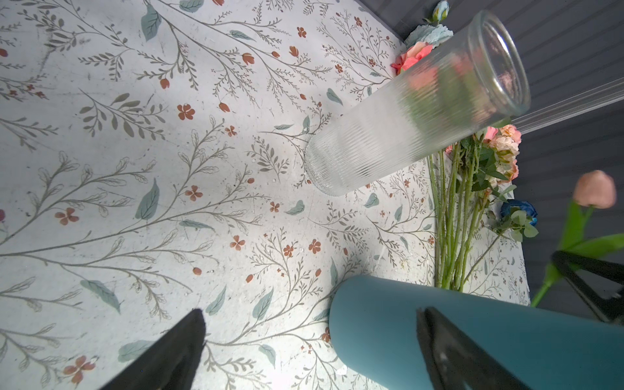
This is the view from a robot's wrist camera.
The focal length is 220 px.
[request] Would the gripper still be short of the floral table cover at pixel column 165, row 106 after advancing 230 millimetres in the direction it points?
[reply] Nope.
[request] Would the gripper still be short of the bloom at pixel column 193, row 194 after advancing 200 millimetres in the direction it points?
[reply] Nope.
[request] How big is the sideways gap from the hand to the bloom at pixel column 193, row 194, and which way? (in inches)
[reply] I need to move sideways to line up with the bloom at pixel column 193, row 194, and the move is 4.5 inches left.
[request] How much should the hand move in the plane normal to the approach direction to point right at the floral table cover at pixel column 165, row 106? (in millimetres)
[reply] In the gripper's frame, pointing the fingers straight at the floral table cover at pixel column 165, row 106 calls for a shift of 141 millimetres left and 65 millimetres up.
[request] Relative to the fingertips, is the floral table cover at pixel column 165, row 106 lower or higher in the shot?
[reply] In the shot, the floral table cover at pixel column 165, row 106 appears higher than the fingertips.
